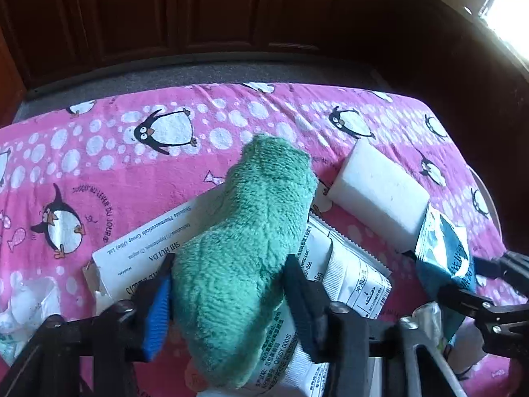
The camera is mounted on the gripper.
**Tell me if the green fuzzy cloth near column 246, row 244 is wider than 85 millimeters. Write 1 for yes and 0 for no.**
0

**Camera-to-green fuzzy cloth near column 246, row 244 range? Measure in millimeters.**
Estimated at 105 millimeters.

